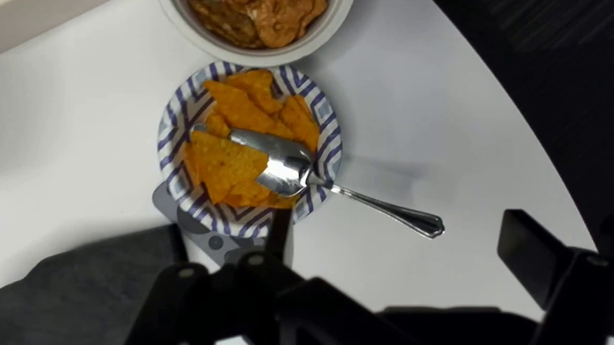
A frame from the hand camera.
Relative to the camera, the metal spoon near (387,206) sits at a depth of 0.33 m.
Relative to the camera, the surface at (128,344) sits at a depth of 0.08 m.
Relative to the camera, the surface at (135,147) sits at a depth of 0.35 m.
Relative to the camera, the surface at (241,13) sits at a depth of 0.33 m.
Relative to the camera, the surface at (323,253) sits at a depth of 0.38 m.
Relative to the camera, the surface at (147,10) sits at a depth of 0.34 m.
